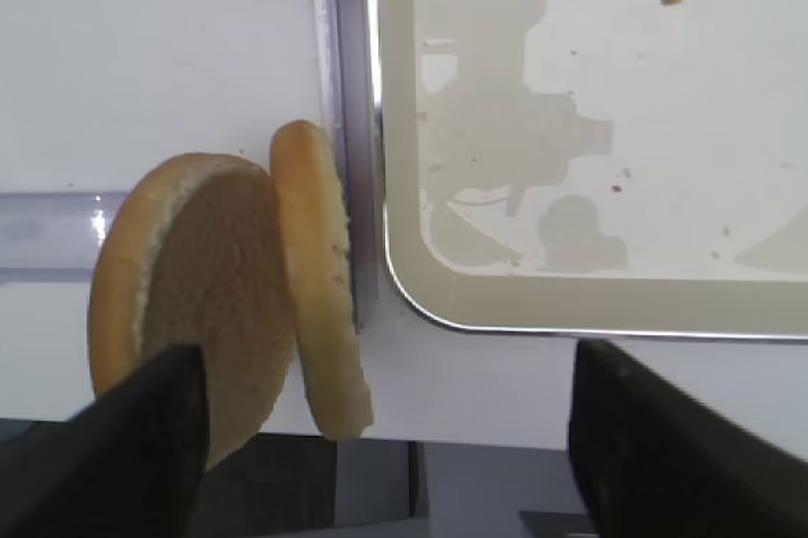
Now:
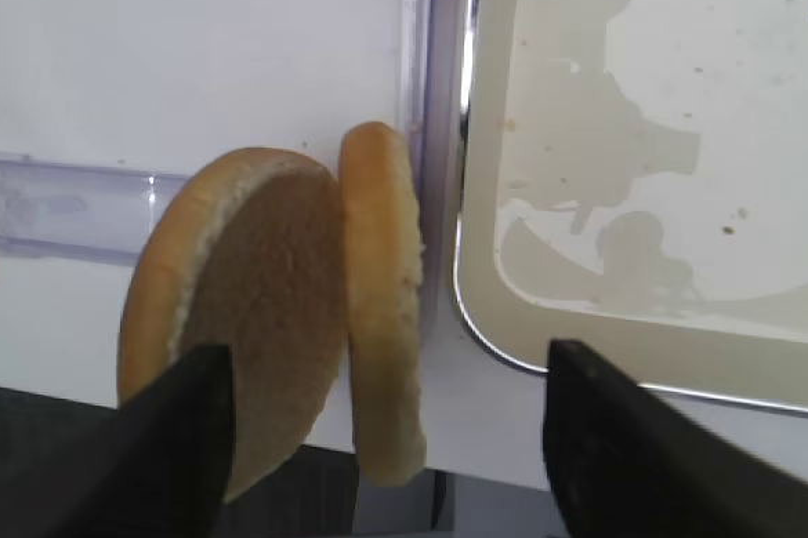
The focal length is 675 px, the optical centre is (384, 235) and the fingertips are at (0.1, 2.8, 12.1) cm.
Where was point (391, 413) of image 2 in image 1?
[333, 366]
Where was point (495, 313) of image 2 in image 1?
[427, 283]
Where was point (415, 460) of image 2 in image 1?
[361, 408]
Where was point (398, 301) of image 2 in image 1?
[330, 265]
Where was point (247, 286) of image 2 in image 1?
[200, 275]
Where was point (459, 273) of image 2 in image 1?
[390, 250]
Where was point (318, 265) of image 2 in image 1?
[264, 257]
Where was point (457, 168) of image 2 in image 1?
[378, 157]
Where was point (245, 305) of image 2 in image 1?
[199, 293]
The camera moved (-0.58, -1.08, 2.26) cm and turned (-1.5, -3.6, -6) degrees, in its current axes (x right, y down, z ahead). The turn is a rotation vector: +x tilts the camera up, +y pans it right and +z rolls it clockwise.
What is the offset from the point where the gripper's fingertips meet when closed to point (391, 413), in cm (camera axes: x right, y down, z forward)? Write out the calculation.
Same point in image 1: (333, 366)
Lens distortion: small
Corrected for the turn = (333, 366) rotated by (1.5, 3.6, 6) degrees = (363, 344)
Disparity in y = 344 - 413 = -69 px
Pixels from centre = 344 - 235 = 109 px
Depth = (focal length × move down - pixels from centre × move ahead) / disparity = (675 × (-1.08) - 109 × 2.26) / (-69) = (-729 - 246.34) / (-69) = -975.34 / (-69) = 14.1 cm
Right of the camera = (x - centre x) × depth / focal length = (391 - 384) × 14.1 / 675 = 0.1 cm
Down from the camera = (y - centre y) × depth / focal length = (413 - 235) × 14.1 / 675 = 3.7 cm
Offset = (right, down, depth) - fingertips = (0.1, 3.7, 14.1) - (0.1, 2.8, 12.1) = (0.0, 0.9, 2.0) cm
Between the fingers? no
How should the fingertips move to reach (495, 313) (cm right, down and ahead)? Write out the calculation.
Same point in image 1: (427, 283)
Lens distortion: small
Corrected for the turn = (427, 283) rotated by (1.5, 3.6, 6) degrees = (465, 272)
Disparity in y = 272 - 313 = -41 px
Pixels from centre = 272 - 235 = 37 px
Depth = (focal length × move down - pixels from centre × move ahead) / disparity = (675 × (-1.08) - 37 × 2.26) / (-41) = (-729 - 83.62) / (-41) = -812.62 / (-41) = 19.8 cm
Right of the camera = (x - centre x) × depth / focal length = (495 - 384) × 19.8 / 675 = 3.3 cm
Down from the camera = (y - centre y) × depth / focal length = (313 - 235) × 19.8 / 675 = 2.3 cm
Offset = (right, down, depth) - fingertips = (3.3, 2.3, 19.8) - (0.1, 2.8, 12.1) = (3.2, -0.5, 7.7) cm
Between the fingers? no
